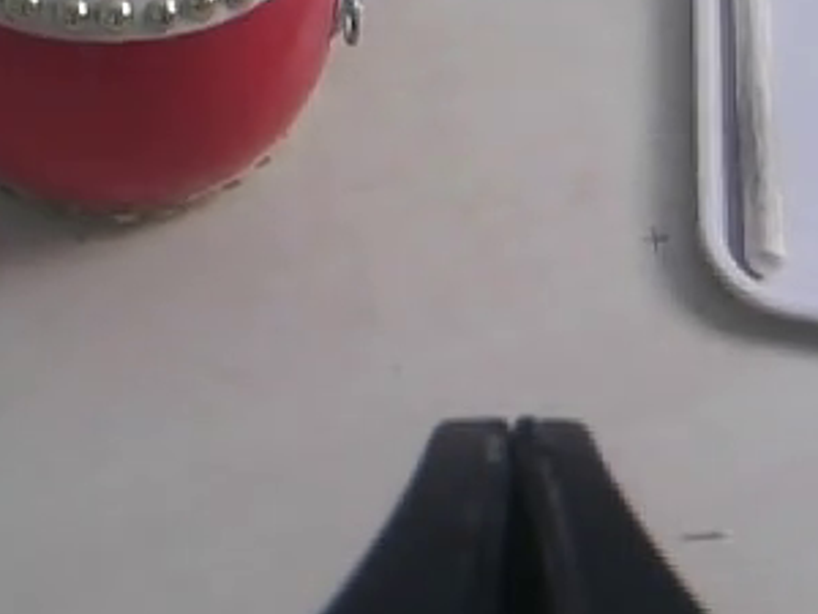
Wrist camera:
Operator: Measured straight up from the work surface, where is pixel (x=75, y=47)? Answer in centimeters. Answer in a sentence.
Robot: Relative to the work surface, the height of pixel (x=75, y=47) is 9.3 cm.
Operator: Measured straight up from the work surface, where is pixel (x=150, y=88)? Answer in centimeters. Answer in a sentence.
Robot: Pixel (x=150, y=88) is 7.9 cm above the work surface.
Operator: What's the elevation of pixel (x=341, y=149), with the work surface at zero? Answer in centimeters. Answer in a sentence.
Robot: Measured up from the work surface, pixel (x=341, y=149) is at 0.0 cm.
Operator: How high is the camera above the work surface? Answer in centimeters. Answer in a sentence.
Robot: The lens's height over the work surface is 38.4 cm.
